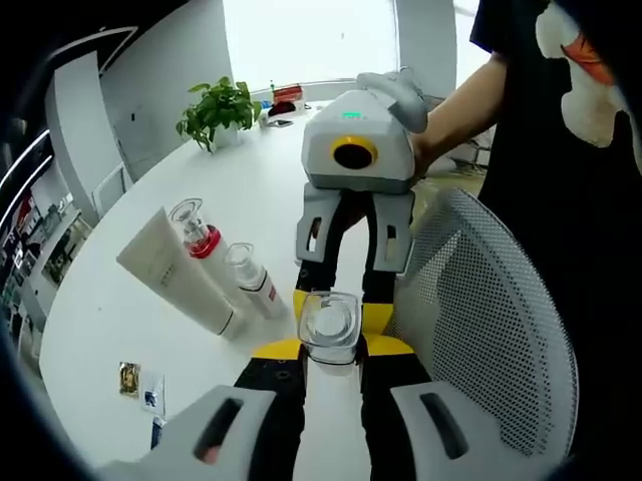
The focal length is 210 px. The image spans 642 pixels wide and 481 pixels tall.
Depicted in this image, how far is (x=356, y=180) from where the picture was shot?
0.144 metres

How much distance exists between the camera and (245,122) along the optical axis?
821mm

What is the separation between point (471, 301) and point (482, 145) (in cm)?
232.4

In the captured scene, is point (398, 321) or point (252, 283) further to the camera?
point (398, 321)

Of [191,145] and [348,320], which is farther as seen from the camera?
[191,145]

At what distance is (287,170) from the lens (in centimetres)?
56.3

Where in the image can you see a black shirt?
[562,150]

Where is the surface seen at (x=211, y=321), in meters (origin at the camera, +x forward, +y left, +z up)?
(0.201, 0.129, -0.092)

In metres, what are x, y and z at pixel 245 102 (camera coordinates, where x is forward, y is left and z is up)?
(0.709, 0.339, 0.576)

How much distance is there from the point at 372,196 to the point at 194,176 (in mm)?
734

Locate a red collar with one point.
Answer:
[207, 245]

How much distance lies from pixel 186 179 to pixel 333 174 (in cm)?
73.7

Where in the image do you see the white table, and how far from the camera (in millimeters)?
(251,180), 545 millimeters

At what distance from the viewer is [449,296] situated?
0.651 feet

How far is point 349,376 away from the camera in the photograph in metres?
0.206

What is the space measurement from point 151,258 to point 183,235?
1.78 inches

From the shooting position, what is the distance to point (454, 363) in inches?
6.40

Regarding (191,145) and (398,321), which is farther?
(191,145)

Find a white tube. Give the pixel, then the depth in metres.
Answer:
(176, 271), 0.155 metres

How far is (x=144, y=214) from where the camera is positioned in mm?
510

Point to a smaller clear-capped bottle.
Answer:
(251,276)

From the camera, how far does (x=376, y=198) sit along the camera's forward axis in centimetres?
15.5

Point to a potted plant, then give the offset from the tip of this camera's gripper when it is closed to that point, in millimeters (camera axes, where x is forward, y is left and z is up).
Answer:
[216,110], offset (537, 444, 576)
